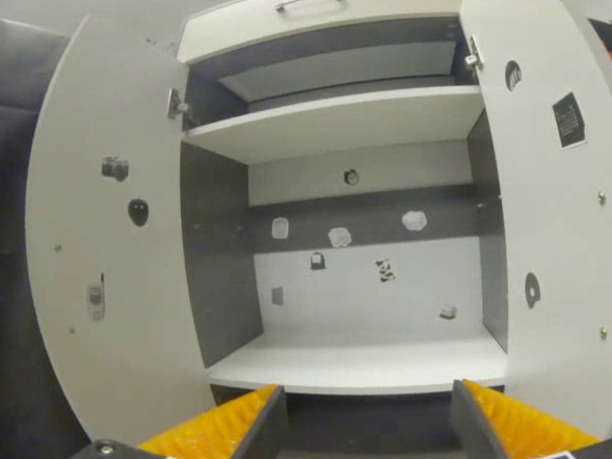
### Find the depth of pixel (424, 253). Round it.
26 inches.

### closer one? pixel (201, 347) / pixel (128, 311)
Pixel (128, 311).

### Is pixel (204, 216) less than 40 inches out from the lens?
Yes.

